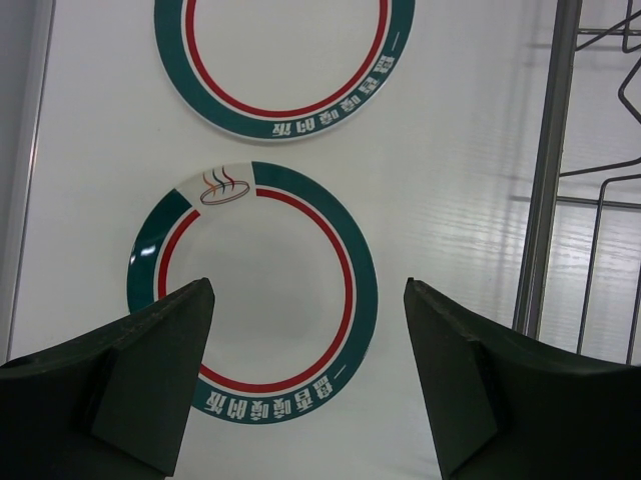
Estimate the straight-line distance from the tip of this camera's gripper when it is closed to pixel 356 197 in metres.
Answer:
0.163

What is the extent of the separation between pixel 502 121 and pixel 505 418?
0.264m

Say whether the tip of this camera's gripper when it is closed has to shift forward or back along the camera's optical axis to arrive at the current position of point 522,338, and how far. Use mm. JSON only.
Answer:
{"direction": "back", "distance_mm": 61}

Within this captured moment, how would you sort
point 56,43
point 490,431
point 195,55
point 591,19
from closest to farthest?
point 490,431
point 591,19
point 195,55
point 56,43

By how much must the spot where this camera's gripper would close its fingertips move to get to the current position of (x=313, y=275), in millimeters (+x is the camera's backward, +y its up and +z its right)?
(-157, -9, -1)

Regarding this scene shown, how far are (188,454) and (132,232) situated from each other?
0.636 feet

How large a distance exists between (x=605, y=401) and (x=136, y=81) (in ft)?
1.232

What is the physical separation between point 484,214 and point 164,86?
0.276 meters

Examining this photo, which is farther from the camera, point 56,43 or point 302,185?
point 56,43

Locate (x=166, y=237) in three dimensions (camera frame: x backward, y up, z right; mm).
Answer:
(-326, 3, -131)

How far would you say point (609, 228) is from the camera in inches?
10.72

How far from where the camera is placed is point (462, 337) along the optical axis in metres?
0.088

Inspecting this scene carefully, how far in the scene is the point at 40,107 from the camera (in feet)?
1.135

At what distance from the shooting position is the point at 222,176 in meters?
0.317

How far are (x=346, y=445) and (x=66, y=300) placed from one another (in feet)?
0.887

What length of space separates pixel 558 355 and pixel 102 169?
0.362 m

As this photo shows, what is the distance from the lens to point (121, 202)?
33.3 cm

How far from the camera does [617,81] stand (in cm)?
27.0

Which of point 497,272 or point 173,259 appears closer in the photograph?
point 497,272

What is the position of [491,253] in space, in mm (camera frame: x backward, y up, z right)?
(-286, -9, 122)

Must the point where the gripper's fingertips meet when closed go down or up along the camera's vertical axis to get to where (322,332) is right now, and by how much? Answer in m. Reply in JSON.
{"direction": "down", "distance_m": 0.053}

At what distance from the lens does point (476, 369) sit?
0.080 m

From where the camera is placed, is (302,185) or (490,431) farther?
(302,185)

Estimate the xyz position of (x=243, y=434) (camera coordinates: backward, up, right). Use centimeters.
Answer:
(-32.0, -15.9, -6.6)

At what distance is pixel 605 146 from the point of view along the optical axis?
10.70 inches

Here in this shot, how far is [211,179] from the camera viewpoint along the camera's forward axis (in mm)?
319

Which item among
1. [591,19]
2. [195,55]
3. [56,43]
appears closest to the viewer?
[591,19]
